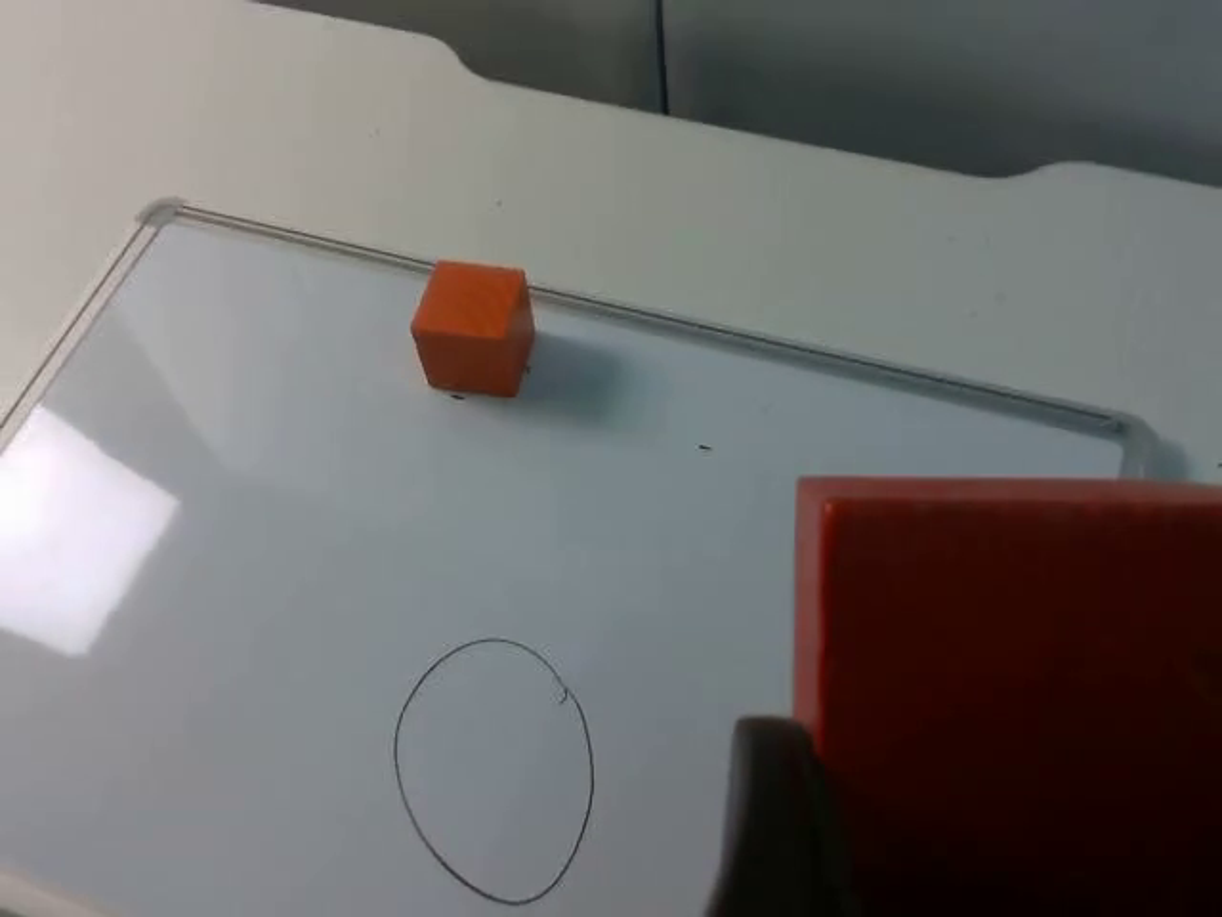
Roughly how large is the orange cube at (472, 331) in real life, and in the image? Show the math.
Real size ≈ 6.5 cm
Edge pixels: (465, 390), (480, 267)
Size in the image = √((480 - 465)² + (390 - 267)²) = 124 px
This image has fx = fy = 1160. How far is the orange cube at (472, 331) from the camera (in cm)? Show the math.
Distance = focal length · real size / size in the image = 1160 · 6.5 / 124 = 60.8 cm
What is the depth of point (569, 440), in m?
0.61
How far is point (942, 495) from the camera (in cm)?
10.3
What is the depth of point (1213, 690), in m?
0.10
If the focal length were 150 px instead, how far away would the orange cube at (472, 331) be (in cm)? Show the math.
Distance = focal length · real size / size in the image = 150 · 6.5 / 124 = 7.9 cm
